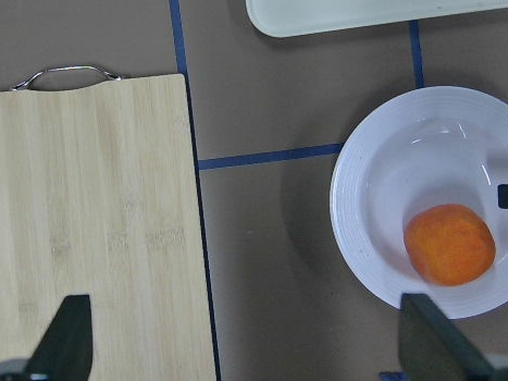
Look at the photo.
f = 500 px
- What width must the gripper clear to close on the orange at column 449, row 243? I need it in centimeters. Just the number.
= 7.3
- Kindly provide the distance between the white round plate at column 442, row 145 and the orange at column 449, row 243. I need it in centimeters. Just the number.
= 10.3
